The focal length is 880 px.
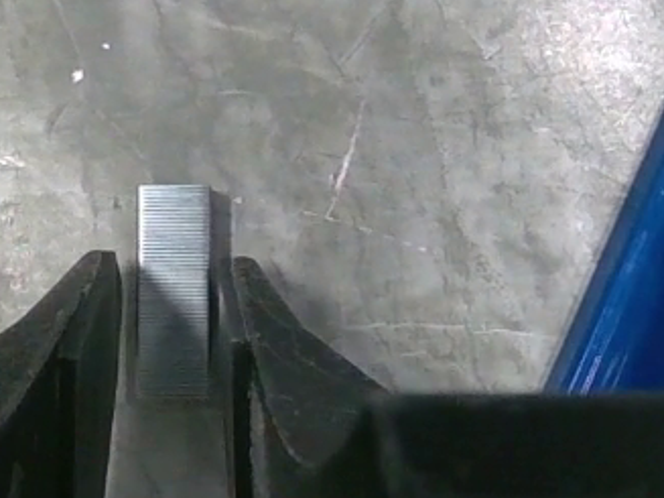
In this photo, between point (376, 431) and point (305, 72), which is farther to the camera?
point (305, 72)

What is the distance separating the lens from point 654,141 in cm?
15.8

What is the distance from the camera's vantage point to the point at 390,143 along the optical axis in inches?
6.20

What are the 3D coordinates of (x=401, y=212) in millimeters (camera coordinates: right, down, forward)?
(11, -7, 157)

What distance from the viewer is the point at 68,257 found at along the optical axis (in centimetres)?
15.3

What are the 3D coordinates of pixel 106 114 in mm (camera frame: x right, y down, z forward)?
(-41, -24, 155)

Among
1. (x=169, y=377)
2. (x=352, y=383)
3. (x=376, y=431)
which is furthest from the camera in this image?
(x=169, y=377)

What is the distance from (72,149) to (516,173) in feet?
0.26

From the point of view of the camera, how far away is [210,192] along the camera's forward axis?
152 mm

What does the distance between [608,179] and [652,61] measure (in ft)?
0.07

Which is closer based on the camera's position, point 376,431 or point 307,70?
point 376,431

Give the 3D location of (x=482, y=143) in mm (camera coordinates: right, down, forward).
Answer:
(26, -19, 158)

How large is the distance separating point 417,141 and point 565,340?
4.1cm

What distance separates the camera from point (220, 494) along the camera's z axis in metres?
0.15

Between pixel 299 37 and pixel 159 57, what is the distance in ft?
0.09

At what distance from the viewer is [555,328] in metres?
0.16

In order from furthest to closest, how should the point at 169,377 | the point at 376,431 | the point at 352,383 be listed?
the point at 169,377 > the point at 352,383 > the point at 376,431

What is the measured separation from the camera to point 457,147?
0.16m

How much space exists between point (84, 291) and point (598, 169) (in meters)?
0.09

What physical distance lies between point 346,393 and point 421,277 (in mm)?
70

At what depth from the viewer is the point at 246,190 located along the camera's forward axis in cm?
15.6

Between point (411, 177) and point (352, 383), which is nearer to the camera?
point (352, 383)

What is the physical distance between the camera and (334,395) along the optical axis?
8.7cm
